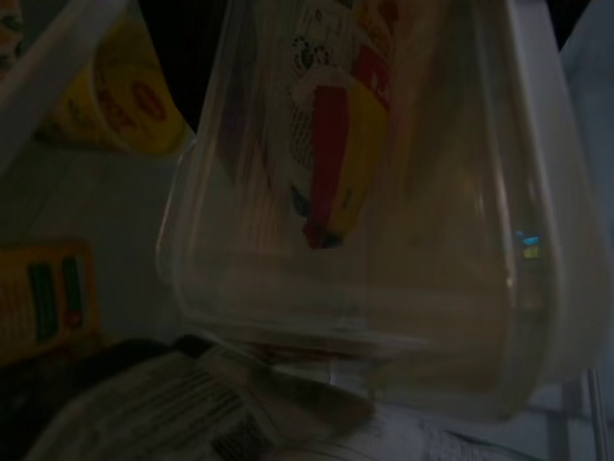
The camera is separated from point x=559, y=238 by 2.7 in.
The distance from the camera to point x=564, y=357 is 2.6 in.
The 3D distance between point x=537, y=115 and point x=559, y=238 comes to 0.9 in.
